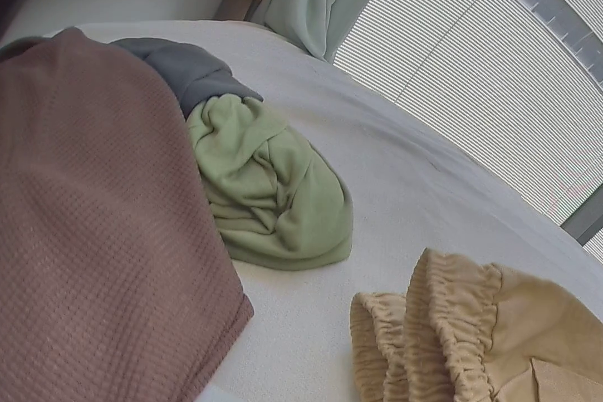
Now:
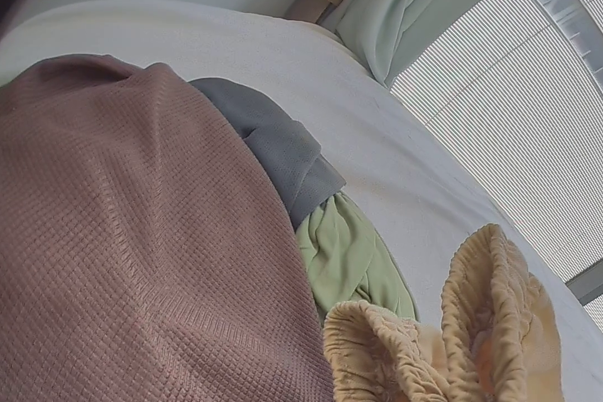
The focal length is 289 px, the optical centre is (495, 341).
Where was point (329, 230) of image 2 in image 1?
[223, 109]
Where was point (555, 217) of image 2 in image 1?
[533, 160]
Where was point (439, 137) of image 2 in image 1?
[393, 102]
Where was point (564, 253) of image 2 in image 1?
[552, 199]
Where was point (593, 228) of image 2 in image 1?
[574, 164]
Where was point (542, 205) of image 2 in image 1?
[515, 150]
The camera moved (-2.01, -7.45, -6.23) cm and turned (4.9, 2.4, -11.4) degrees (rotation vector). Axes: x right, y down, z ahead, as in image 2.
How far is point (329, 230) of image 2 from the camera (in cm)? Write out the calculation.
Match in image 1: (223, 109)
Lens distortion: too large to triangulate
Depth by eye ≈ 15.8 cm
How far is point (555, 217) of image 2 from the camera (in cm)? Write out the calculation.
Match in image 1: (533, 160)
Lens distortion: too large to triangulate
Depth by eye ≈ 127.5 cm
